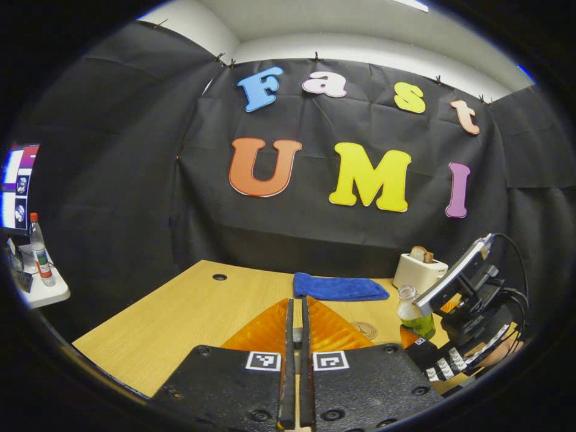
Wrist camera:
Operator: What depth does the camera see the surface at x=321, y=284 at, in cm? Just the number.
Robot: 63.8
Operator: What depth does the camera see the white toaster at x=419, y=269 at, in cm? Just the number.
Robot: 52.0
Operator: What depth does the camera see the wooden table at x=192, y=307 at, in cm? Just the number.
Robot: 40.7
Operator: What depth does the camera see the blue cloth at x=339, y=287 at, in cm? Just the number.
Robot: 61.8
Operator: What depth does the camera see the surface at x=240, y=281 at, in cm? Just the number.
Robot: 63.0
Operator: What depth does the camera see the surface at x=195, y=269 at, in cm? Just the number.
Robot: 66.6
